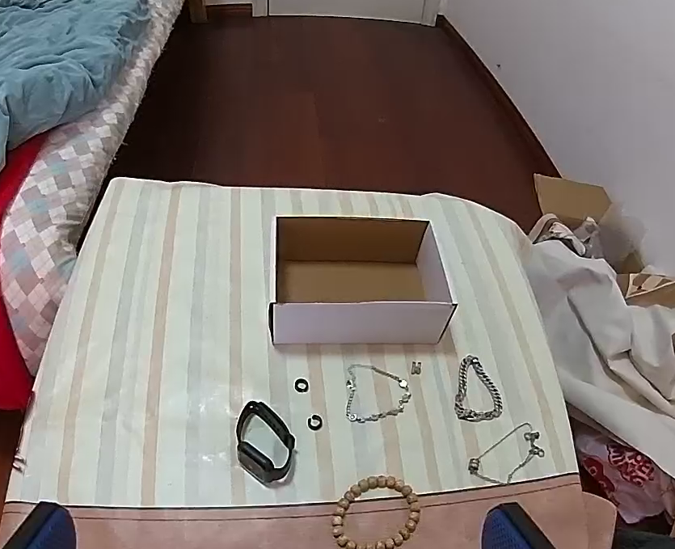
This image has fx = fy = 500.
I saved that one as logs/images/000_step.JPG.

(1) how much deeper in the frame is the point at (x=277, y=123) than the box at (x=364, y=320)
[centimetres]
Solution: 112.4
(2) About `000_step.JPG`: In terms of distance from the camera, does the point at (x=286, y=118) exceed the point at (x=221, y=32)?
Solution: No.
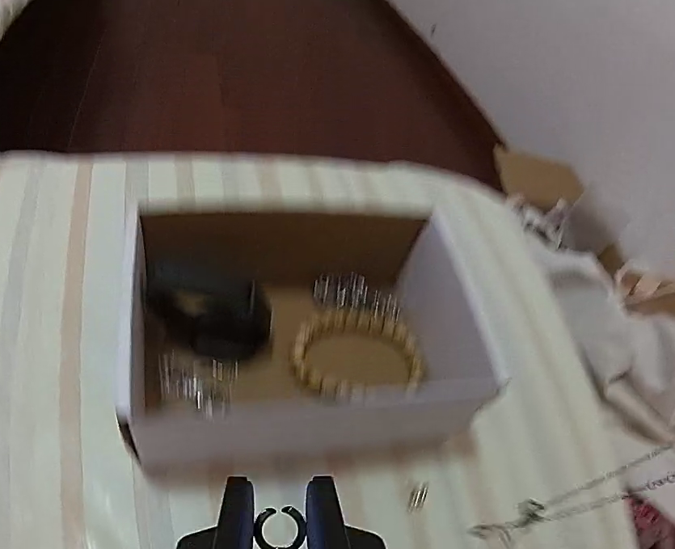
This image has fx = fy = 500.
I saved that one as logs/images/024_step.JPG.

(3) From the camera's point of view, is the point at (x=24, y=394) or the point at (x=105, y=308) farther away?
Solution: point at (x=105, y=308)
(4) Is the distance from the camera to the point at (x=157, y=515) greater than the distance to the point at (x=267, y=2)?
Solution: No.
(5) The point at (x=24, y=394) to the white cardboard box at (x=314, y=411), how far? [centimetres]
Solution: 17.0
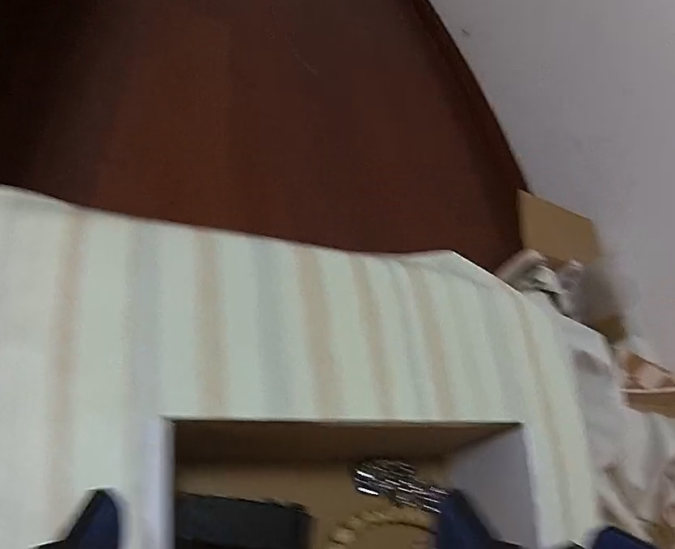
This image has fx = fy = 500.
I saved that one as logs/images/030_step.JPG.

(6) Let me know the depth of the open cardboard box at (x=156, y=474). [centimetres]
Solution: 15.3
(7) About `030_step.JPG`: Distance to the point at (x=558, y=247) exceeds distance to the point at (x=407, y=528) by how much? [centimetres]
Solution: 64.4
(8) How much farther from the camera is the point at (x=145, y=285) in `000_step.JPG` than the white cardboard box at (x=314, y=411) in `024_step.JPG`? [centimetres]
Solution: 34.2
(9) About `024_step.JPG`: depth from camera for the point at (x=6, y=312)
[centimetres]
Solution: 26.4
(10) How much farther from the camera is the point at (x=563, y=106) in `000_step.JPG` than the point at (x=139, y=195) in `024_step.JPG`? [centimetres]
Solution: 105.2
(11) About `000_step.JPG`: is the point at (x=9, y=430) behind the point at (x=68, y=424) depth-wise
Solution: Yes.
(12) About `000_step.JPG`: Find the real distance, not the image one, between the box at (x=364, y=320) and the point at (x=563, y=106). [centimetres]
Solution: 129.7
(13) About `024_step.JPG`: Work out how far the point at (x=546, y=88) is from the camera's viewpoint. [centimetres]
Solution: 112.8
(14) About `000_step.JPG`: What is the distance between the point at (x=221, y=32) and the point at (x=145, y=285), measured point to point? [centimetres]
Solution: 203.4
